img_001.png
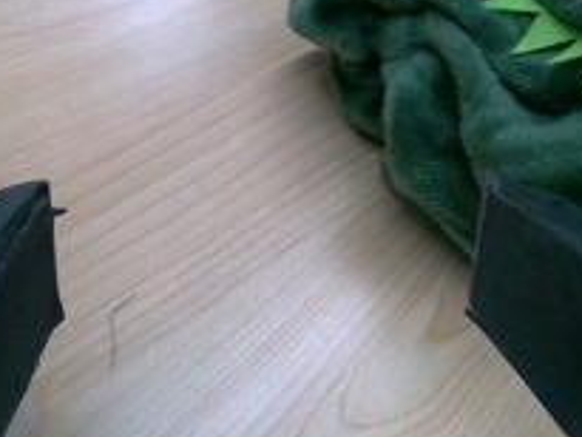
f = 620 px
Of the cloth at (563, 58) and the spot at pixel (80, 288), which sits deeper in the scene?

spot at pixel (80, 288)

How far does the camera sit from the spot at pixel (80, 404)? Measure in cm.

18.6

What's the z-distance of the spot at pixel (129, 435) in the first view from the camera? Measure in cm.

18.4

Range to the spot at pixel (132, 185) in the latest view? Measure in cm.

23.4

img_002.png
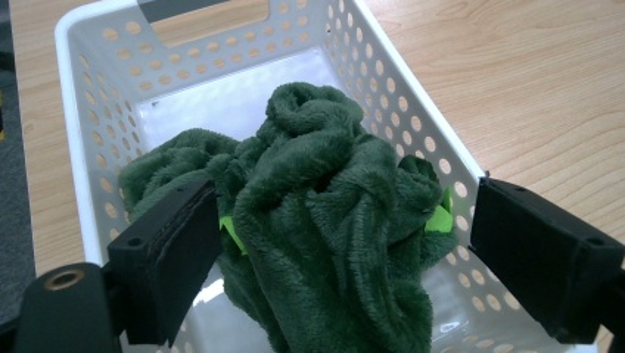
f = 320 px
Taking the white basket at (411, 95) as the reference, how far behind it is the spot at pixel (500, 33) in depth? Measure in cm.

11.6

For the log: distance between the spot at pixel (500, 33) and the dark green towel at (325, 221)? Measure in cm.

27.5

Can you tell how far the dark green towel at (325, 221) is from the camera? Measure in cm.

11.8

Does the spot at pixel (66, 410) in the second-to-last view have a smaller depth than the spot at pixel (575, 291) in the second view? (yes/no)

no

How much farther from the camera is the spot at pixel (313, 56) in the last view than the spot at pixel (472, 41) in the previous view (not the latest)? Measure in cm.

7.3

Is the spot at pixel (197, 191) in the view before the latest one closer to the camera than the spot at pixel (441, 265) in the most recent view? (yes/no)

no

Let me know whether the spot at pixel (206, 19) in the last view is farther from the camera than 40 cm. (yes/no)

no

